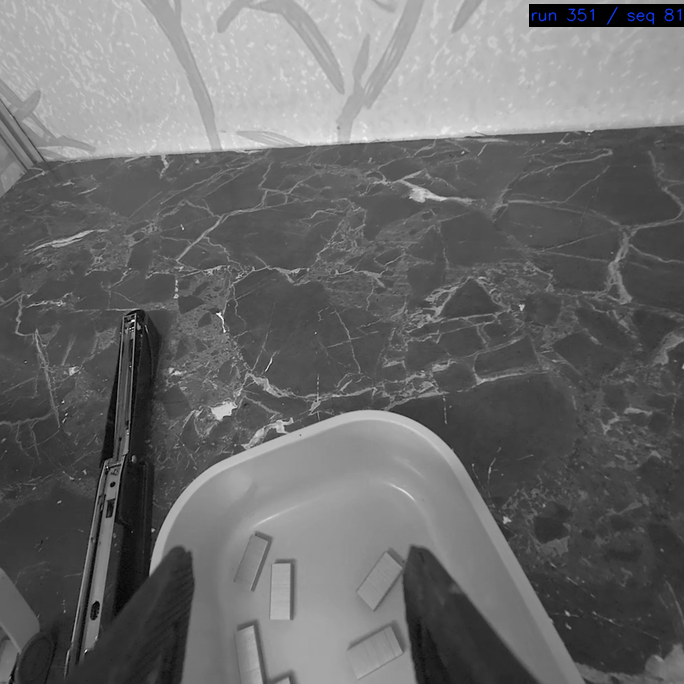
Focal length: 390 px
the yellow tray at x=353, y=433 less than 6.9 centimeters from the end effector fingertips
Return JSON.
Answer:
{"estimate": false}
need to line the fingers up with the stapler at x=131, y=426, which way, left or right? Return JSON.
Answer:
{"estimate": "left"}
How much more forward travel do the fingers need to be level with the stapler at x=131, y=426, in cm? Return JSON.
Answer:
{"estimate_cm": 18.1}
